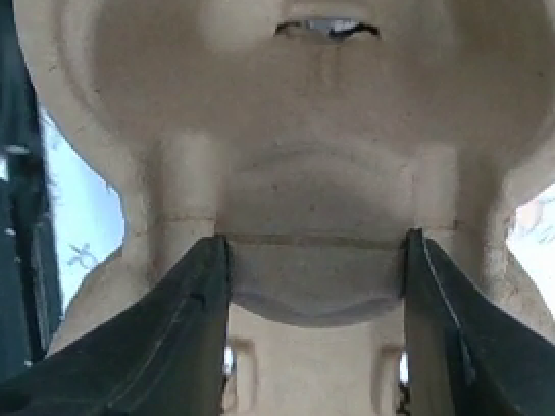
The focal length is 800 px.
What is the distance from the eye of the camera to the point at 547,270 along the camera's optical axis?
0.842 ft

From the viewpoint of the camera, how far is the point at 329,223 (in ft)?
0.470

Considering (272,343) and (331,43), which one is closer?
(331,43)

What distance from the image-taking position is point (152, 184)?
14.3 centimetres

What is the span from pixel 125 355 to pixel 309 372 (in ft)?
0.352

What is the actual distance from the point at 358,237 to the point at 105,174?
0.046 meters

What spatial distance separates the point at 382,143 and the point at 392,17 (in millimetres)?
37

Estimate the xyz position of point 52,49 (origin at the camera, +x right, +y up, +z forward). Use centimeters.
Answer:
(-3.8, 2.6, 13.5)

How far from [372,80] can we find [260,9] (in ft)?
0.098

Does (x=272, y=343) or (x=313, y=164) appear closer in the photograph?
(x=313, y=164)

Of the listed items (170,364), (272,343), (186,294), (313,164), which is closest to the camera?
(170,364)

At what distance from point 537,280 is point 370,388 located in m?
0.093

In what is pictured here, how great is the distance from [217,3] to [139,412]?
0.360ft

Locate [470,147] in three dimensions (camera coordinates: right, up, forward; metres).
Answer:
(0.035, 0.011, 0.142)

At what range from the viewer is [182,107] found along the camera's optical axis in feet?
0.490

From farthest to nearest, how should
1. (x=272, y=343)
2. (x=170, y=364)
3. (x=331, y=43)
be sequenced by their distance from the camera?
(x=272, y=343) > (x=331, y=43) > (x=170, y=364)

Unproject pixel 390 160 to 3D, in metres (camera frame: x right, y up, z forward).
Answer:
(0.020, 0.009, 0.141)

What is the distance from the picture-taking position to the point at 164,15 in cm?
15.4

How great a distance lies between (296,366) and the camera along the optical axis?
0.193 meters

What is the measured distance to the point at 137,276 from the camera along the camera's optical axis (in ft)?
0.487

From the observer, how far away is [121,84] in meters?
0.144

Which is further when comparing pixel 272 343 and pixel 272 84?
pixel 272 343

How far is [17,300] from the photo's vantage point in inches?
11.16
